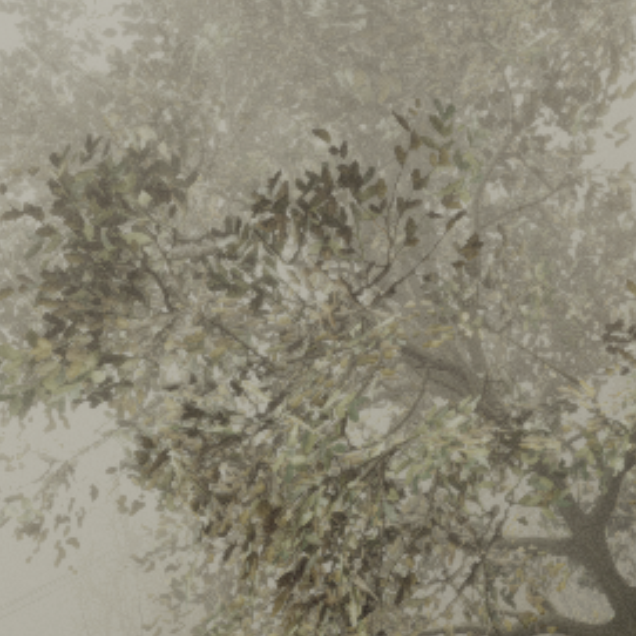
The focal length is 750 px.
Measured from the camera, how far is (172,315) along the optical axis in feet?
16.9

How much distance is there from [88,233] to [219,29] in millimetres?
4464

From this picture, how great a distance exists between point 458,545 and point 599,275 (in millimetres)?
6869

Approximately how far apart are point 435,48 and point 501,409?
4.32m

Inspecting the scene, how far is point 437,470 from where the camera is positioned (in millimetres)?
7188

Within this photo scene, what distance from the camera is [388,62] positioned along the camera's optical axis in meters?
8.14

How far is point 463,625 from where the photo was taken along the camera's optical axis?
9372 mm

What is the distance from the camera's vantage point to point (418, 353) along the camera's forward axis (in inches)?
323

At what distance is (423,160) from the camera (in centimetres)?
1139

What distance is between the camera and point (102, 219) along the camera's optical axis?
5.07 m

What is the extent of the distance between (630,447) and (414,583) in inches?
91.0

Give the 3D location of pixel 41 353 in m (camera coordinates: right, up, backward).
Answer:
(-1.62, -0.16, -4.65)

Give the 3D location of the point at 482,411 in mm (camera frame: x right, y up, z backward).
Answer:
(1799, -951, -8222)

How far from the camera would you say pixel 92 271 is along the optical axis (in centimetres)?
487

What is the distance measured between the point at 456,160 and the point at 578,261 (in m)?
8.06

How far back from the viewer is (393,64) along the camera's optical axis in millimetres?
8116

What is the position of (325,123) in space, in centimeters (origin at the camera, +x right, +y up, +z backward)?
(11, 270, -995)

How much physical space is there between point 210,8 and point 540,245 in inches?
240
